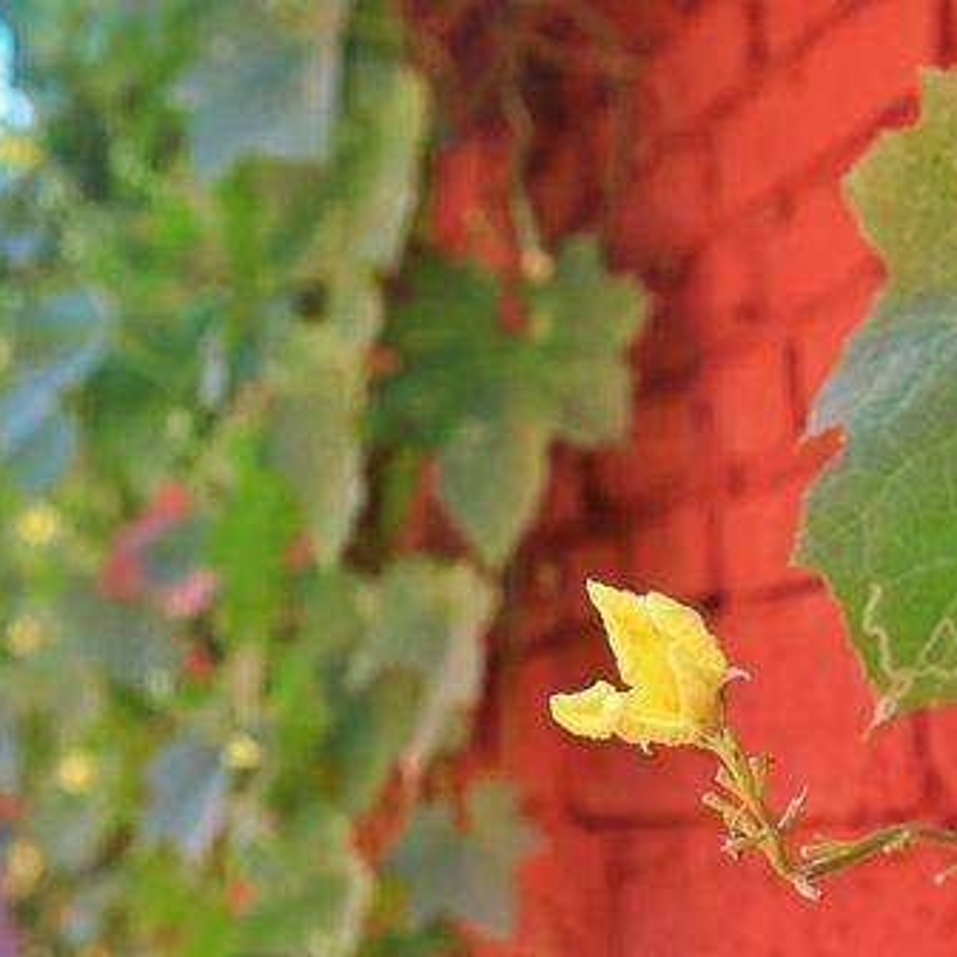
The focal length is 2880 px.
Prompt: What is the distance between the camera and the yellow flower near <650, 676>? Measure in cm.
Response: 44.9cm.

Prompt: What is the distance between the camera and the flower petal near <633, 642>? Measure in cm.
Response: 44.7cm.

Prompt: What is the distance between the camera and pixel <941, 420>? Measure in cm.
Response: 50.1cm.

Prompt: What is the distance between the camera and pixel <864, 528>? Measure in cm.
Response: 49.6cm.

